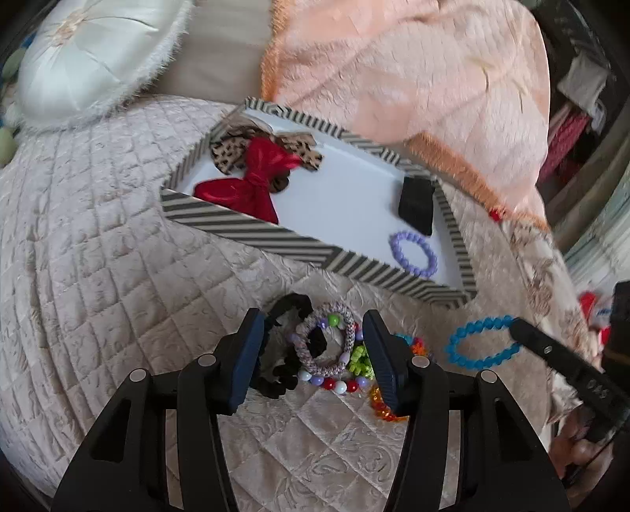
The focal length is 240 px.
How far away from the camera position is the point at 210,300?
0.164 m

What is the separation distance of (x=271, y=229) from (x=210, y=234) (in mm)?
59

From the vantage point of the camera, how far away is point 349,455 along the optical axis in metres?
0.128

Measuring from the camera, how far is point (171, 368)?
0.125 metres

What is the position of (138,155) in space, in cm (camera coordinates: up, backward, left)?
(12.0, -21.2, 20.3)

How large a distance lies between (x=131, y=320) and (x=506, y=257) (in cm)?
62.8

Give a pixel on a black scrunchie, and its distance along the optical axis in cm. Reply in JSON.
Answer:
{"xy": [283, 315], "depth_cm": 17.7}

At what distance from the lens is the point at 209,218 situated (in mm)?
177

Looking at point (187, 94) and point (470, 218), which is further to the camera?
point (470, 218)

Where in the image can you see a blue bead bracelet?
[484, 347]

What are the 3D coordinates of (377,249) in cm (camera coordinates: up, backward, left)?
(0.9, -25.3, -7.0)

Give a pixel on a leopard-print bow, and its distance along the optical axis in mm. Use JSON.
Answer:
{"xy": [228, 152], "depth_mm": 237}

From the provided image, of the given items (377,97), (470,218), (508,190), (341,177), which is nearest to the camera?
(341,177)

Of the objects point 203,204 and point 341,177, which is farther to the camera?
point 341,177

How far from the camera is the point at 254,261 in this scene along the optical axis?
19.6 centimetres

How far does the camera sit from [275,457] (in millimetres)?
114

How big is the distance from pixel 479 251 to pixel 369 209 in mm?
247

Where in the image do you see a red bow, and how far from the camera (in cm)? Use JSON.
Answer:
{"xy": [256, 177], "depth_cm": 20.1}

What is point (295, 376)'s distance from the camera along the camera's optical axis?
0.153 metres

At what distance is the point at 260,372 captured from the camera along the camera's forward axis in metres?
0.145

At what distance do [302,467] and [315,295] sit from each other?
13.5 cm

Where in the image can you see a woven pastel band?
[349, 336]
